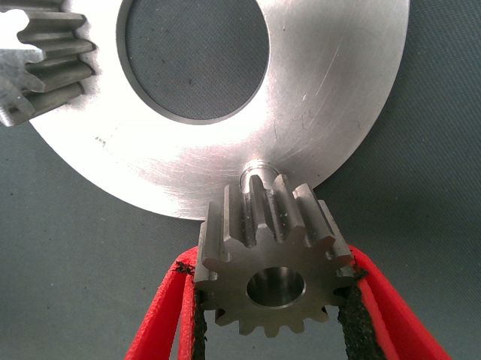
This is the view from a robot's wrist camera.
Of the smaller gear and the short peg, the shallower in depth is the smaller gear.
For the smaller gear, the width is five centimetres.
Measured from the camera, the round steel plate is ten centimetres away.
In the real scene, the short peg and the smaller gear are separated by three centimetres, point to point.
